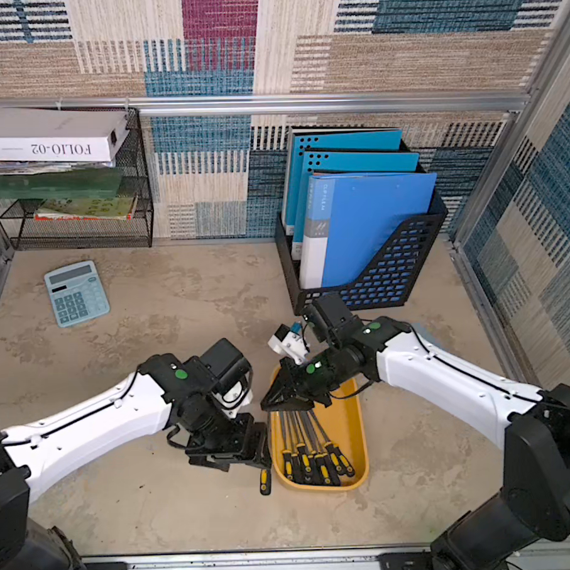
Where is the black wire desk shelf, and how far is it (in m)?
(45, 174), 0.820 m
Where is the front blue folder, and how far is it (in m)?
(350, 219), 0.940 m
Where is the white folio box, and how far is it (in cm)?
(63, 133), 81.8 cm
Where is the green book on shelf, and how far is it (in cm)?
(93, 183), 103.2 cm
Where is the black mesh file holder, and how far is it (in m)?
(384, 276), 1.008 m
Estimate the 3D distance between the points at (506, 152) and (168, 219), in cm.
78.3
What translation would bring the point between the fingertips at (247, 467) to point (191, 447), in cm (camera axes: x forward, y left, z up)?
-4.6, 8.7, 4.8
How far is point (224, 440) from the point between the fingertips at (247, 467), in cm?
11.2
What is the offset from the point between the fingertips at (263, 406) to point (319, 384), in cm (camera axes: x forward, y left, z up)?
-8.2, -7.9, 5.5
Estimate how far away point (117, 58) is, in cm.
89.7
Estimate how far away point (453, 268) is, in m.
1.185
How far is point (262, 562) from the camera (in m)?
0.785
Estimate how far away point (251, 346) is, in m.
1.031
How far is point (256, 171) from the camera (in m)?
1.120
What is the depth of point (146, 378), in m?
0.566
